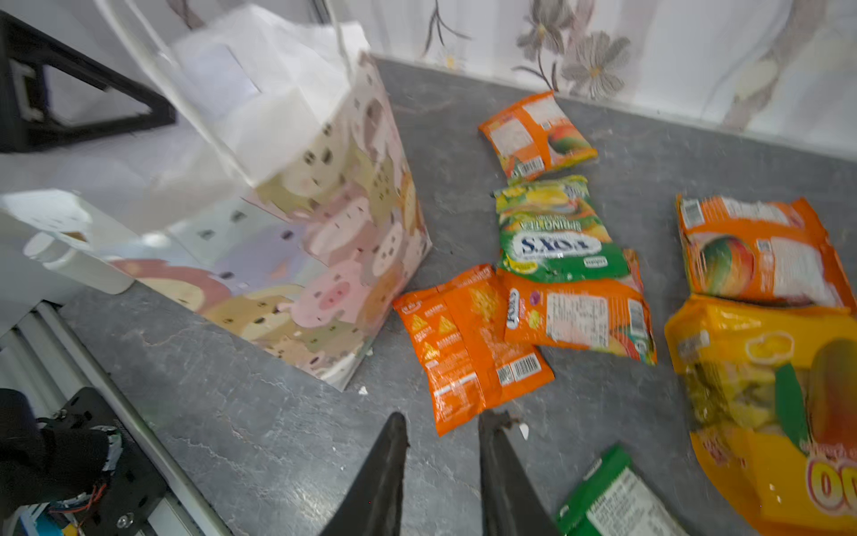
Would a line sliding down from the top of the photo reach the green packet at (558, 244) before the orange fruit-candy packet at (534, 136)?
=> no
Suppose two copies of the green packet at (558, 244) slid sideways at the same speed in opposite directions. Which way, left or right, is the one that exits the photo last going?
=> left
